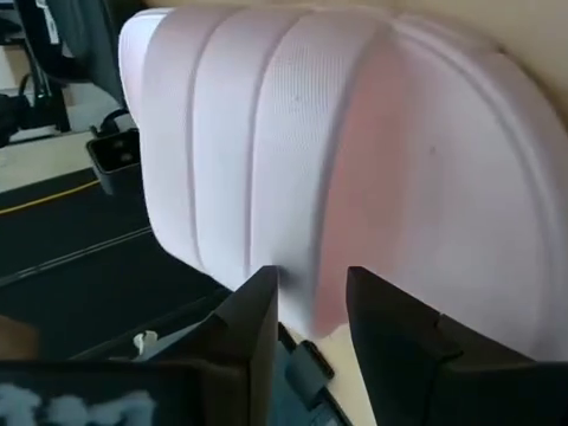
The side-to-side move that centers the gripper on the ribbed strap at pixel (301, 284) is 3 mm to the left.
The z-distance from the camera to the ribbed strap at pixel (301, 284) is 105 mm.
